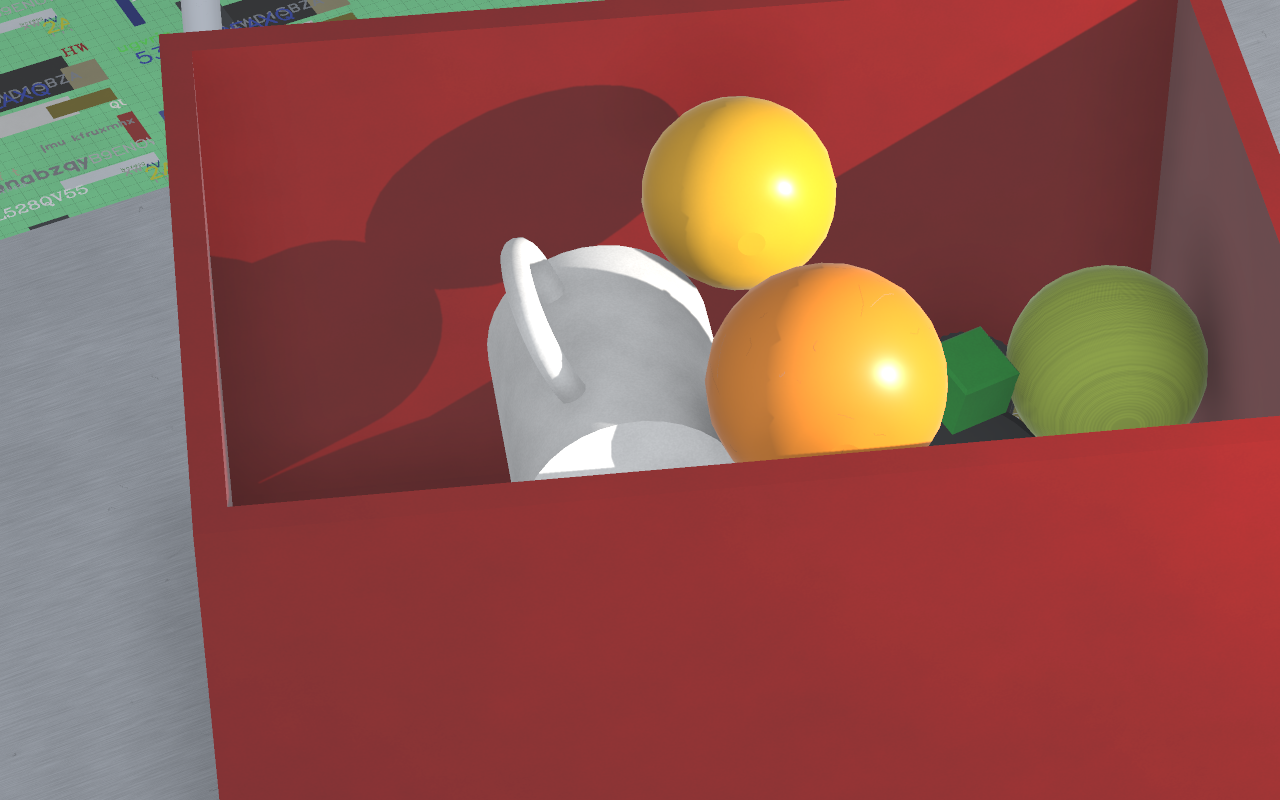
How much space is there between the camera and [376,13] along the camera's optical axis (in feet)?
11.078

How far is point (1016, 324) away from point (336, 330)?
0.847ft

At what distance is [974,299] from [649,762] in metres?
0.295

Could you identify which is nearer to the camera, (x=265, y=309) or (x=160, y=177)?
(x=265, y=309)

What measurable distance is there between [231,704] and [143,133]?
6.291 feet

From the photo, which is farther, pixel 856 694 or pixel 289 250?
pixel 289 250

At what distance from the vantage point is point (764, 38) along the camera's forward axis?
154.7 centimetres

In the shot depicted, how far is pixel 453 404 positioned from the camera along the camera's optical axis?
64.82 inches

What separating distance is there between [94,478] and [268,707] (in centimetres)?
31.0

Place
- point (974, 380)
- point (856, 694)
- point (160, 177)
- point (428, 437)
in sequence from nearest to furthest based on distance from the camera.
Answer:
point (856, 694), point (974, 380), point (428, 437), point (160, 177)

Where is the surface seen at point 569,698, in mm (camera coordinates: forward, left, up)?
(1404, 23, -98)

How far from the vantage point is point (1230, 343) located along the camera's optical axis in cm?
152.3

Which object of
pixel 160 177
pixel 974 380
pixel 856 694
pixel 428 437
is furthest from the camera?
pixel 160 177

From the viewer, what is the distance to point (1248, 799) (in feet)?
4.853

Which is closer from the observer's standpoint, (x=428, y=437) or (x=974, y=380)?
(x=974, y=380)

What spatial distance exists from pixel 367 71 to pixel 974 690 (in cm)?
31.9

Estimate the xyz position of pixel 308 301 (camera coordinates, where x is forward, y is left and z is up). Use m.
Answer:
(1.603, 0.124, 0.037)

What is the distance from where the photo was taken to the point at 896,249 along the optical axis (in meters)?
1.622

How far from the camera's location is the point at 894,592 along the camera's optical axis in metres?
1.390

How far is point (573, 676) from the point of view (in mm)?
1397

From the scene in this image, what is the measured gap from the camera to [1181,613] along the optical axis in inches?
55.64

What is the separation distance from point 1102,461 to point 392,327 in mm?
353

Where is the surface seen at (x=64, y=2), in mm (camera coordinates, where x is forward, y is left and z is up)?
(3388, 455, 314)
